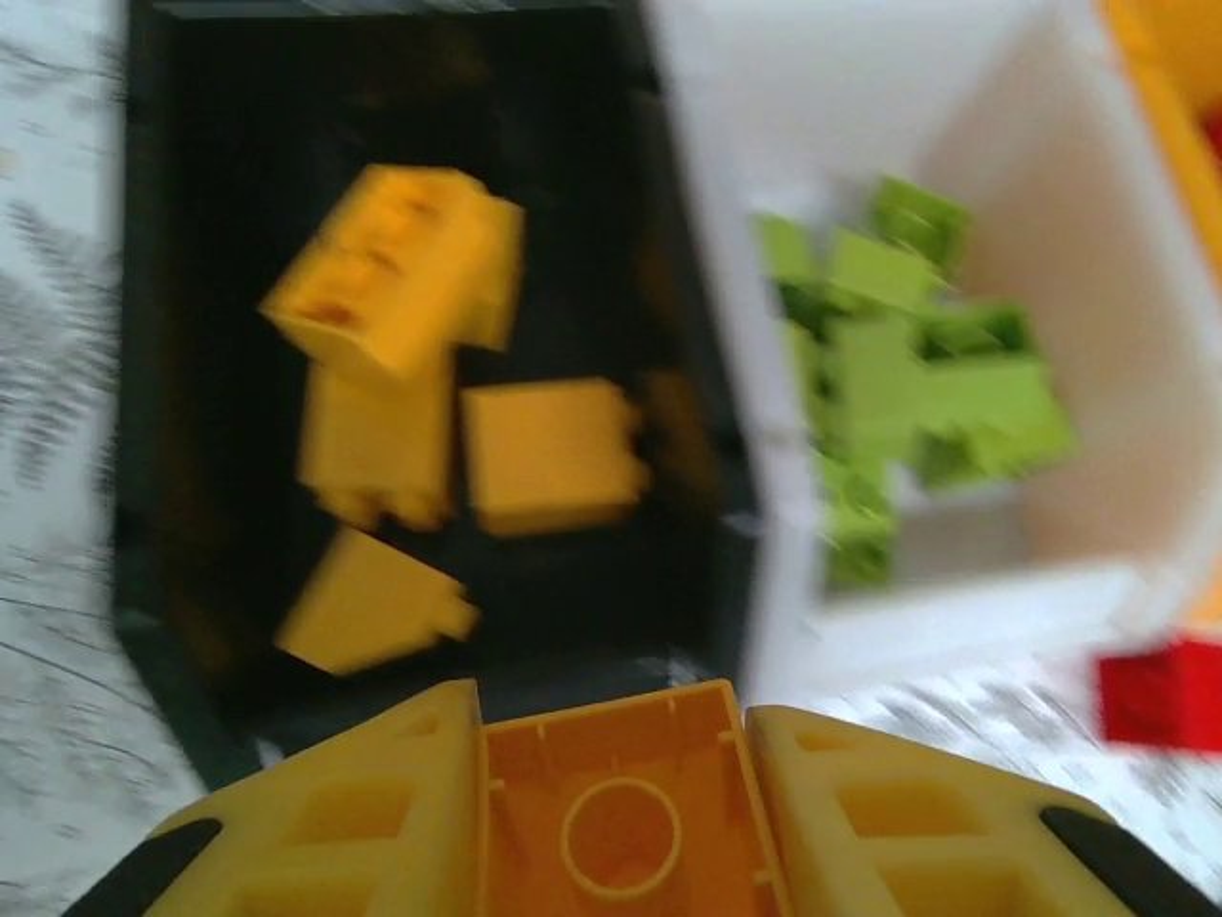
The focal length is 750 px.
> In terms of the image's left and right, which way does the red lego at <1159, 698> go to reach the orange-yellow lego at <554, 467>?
left
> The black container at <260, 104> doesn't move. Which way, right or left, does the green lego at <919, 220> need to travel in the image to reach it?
left
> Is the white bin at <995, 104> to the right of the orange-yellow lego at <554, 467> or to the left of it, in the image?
right
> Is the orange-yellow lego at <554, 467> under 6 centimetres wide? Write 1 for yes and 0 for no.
1
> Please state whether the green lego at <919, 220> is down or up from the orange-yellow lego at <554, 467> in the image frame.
up
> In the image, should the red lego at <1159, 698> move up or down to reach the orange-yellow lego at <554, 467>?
up
